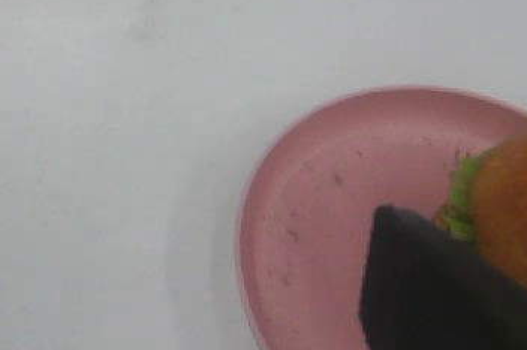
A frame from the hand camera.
The left/right displacement of the pink plate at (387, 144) relative to the tool tip is 138 mm right.
The forward offset of the pink plate from the gripper's fingertips along the gripper's pointing direction is 281 mm.
